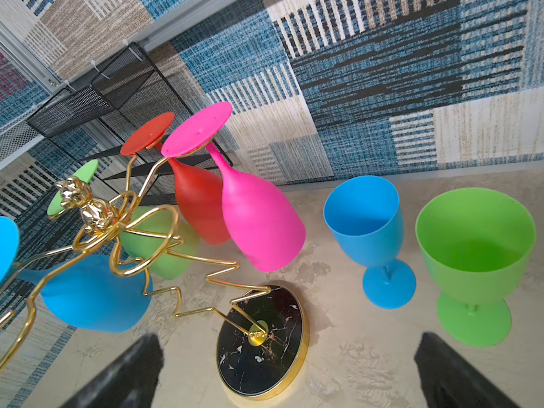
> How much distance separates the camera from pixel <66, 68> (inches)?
around 26.7 in
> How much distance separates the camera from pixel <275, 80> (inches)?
around 19.6 in
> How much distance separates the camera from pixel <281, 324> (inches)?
around 16.0 in
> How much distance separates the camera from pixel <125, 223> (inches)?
around 9.9 in
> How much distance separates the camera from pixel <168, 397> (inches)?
around 17.7 in
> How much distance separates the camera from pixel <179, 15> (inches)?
around 16.4 in
